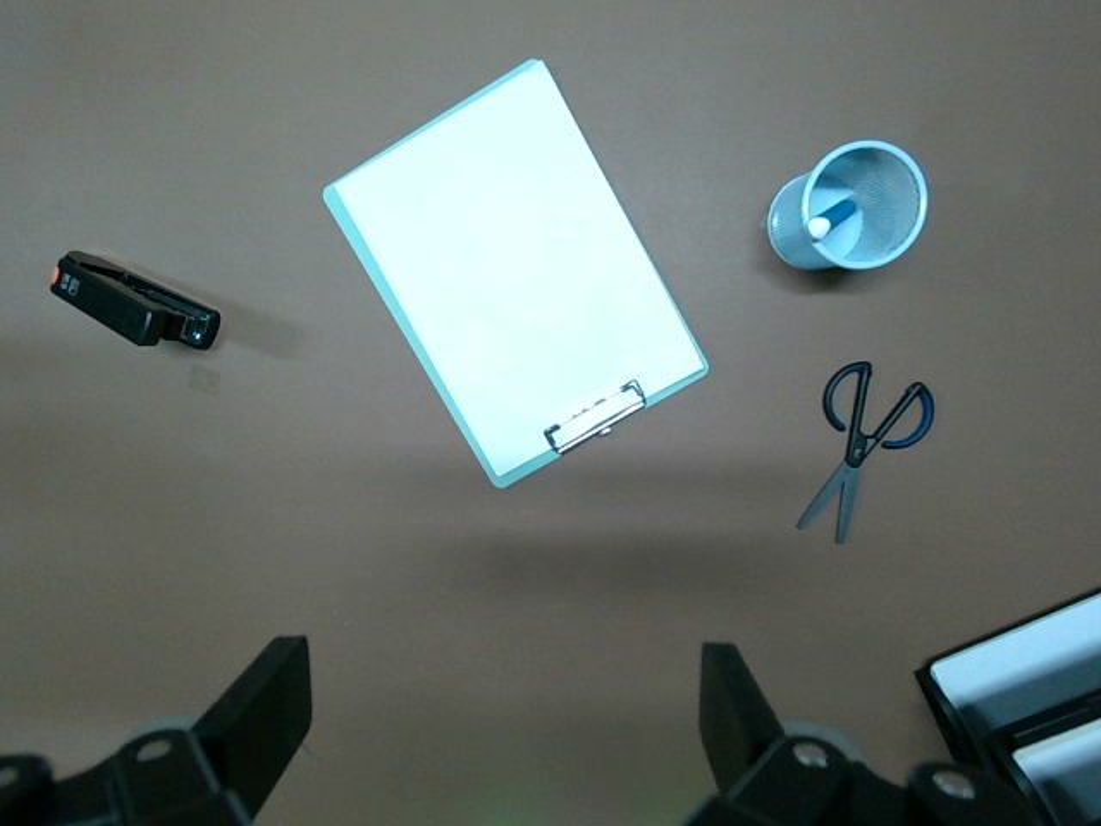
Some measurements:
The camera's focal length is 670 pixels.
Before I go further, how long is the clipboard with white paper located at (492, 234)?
30.5 centimeters
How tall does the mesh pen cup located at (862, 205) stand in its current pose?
11.1 centimeters
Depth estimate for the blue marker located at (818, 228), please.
46.5 centimeters
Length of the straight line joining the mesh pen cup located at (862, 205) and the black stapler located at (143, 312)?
58.6 centimeters
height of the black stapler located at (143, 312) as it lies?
8.8 centimeters
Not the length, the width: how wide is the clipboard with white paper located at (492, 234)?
21.8 centimeters
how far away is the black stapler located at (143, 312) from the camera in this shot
51.8 centimeters
